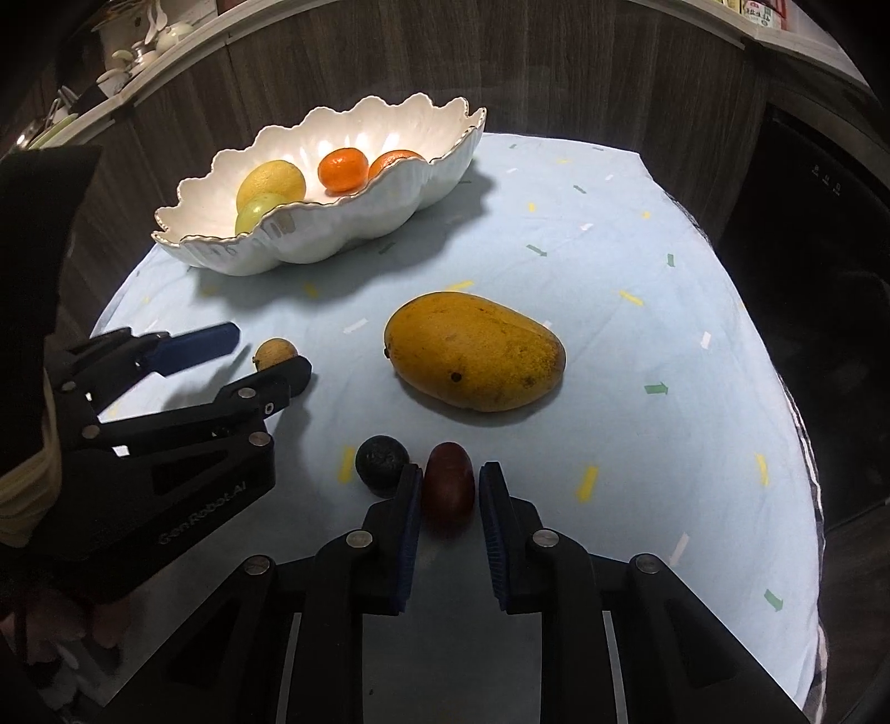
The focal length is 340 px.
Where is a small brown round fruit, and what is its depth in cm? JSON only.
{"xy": [273, 350], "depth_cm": 14.9}
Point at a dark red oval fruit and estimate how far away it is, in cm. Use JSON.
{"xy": [449, 481], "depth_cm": 11.1}
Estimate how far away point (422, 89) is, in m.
0.428
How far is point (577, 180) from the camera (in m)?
0.260
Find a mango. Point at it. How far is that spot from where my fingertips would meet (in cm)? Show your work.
Where the fingertips would meet: at (452, 478), depth ~ 12.9 cm
Mango: at (459, 348), depth ~ 12.4 cm
Forward = object depth - fingertip depth = 12.4 - 12.9 = -0.5 cm
Right of the fingertips ~ 0.2 cm
Down from the fingertips ~ -4.9 cm
Distance = sqrt(forward**2 + right**2 + down**2) = sqrt((-0.5)**2 + 0.2**2 + (-4.9)**2) = 4.9 cm
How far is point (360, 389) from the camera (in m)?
0.154
